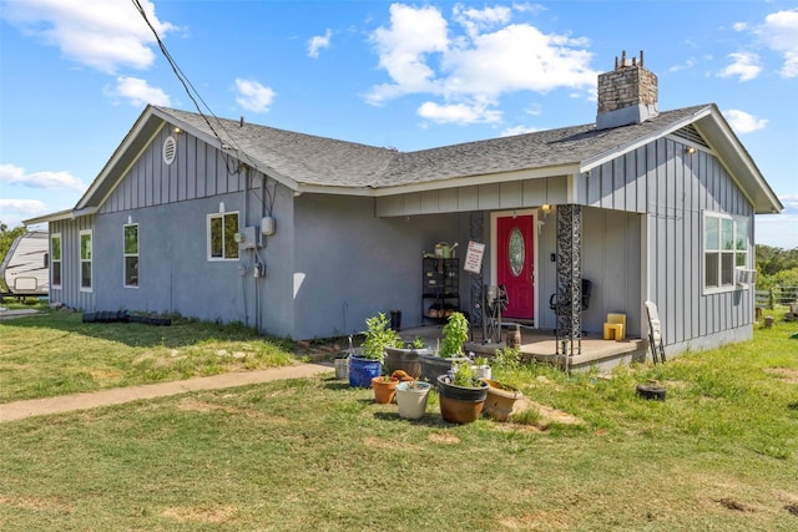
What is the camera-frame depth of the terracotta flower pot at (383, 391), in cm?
565.6
